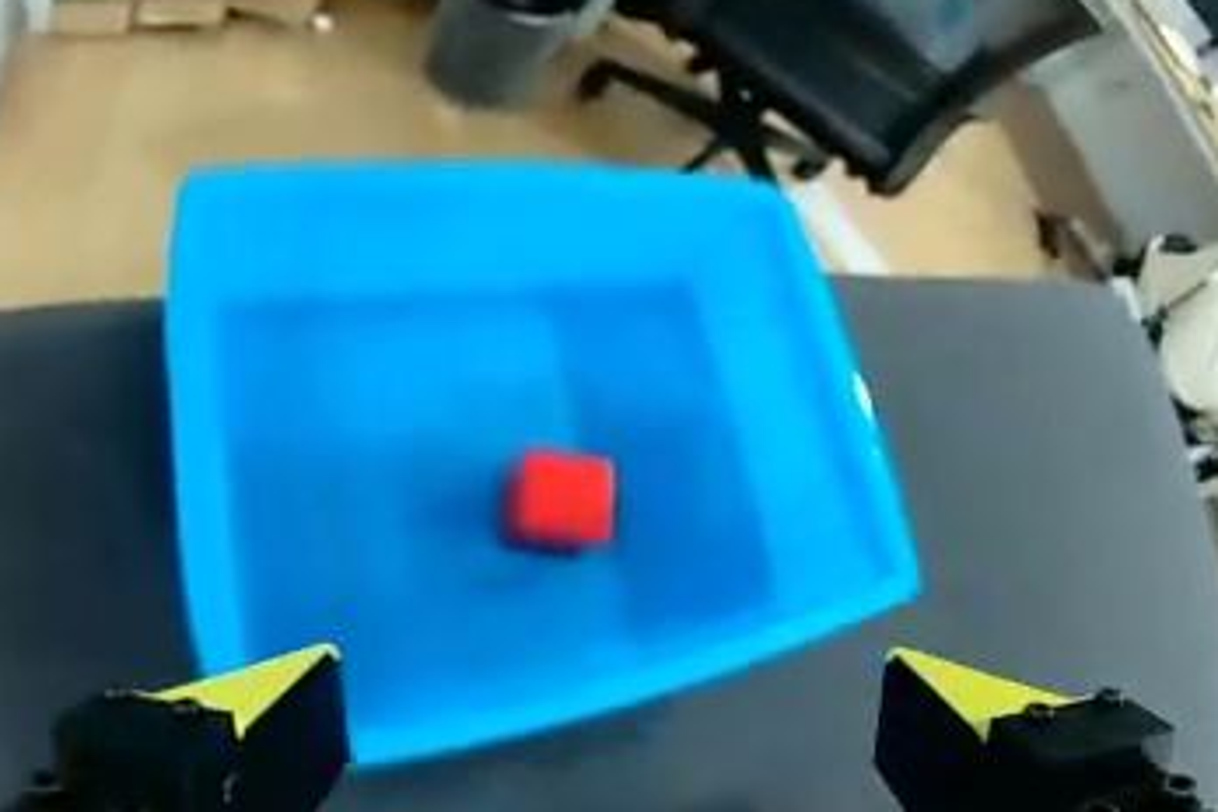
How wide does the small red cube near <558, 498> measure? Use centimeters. I'd estimate 3.7cm.
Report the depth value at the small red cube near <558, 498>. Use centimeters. It's 24.0cm away.
